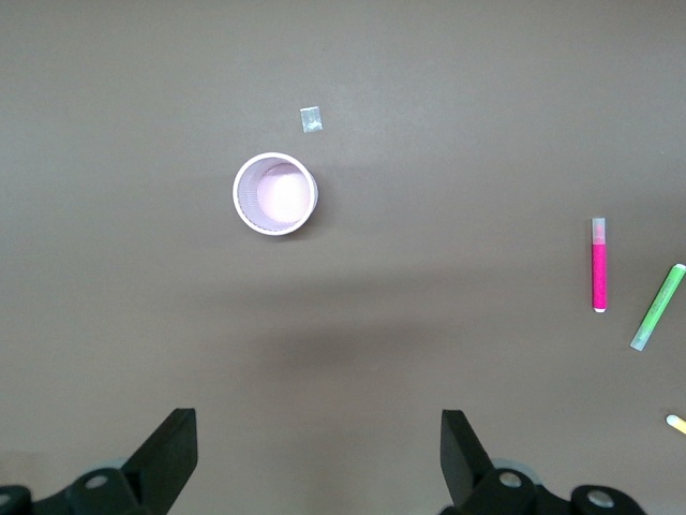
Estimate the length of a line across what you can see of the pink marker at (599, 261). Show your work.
Actual size ≈ 12.9 cm
Edge pixels: (599, 218), (599, 311)
Size in the image = 311 − 218 = 93 px
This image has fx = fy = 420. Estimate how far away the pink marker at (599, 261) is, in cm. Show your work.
Depth = focal length × actual size ÷ size in the image = 420 × 12.9 ÷ 93 = 58.3 cm
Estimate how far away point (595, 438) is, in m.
0.61
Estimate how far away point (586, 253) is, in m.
0.57
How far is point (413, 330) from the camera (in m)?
0.58
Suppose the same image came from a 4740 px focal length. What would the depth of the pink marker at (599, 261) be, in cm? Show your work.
Depth = focal length × actual size ÷ size in the image = 4740 × 12.9 ÷ 93 = 657.5 cm
